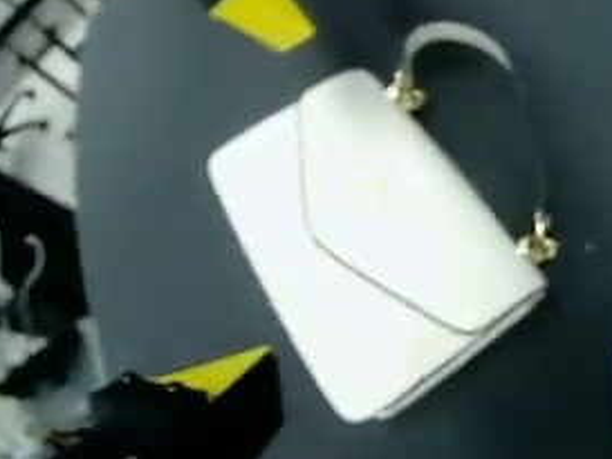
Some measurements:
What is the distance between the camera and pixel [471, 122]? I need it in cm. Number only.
31.5

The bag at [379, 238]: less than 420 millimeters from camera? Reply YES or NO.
YES

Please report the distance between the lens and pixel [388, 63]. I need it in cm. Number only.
36.1

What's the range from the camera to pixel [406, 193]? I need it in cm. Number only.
26.2

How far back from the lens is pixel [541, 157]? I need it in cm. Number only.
28.4

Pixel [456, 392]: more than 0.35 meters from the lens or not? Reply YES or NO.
NO

